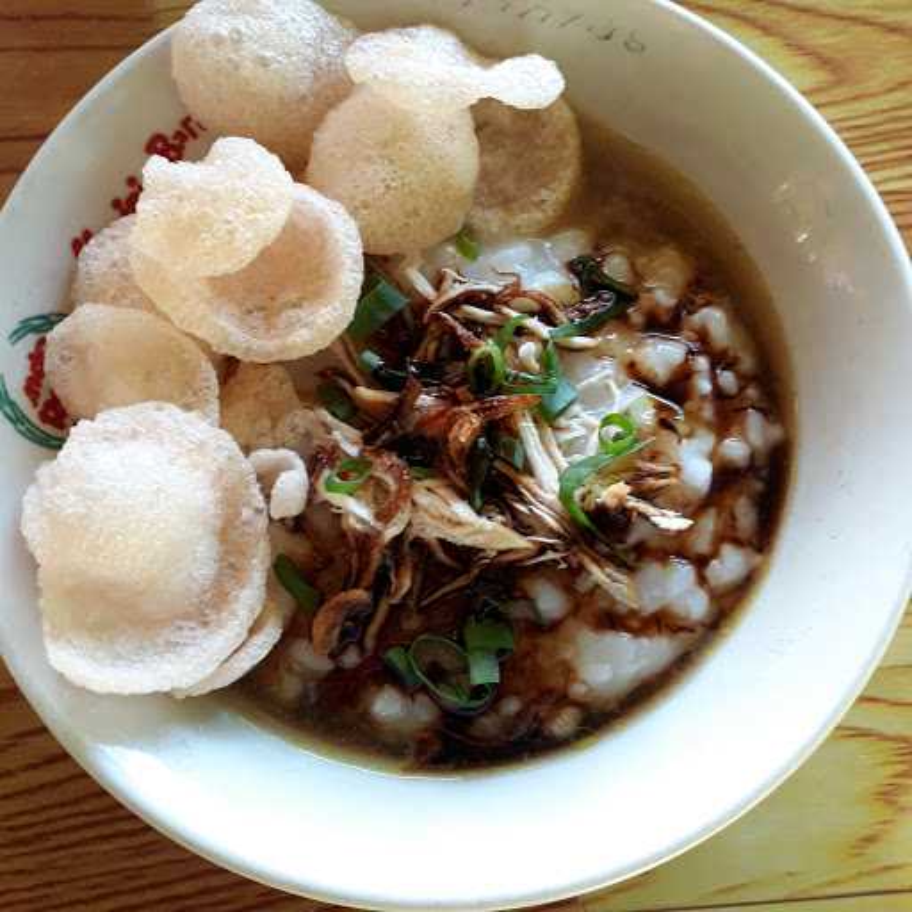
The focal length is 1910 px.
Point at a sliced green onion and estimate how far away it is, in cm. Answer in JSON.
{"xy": [585, 474], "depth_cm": 42.2}
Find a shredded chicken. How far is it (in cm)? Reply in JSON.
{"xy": [458, 521], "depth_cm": 41.3}
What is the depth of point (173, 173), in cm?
38.9
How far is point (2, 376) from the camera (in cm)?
40.3
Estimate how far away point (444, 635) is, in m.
0.431
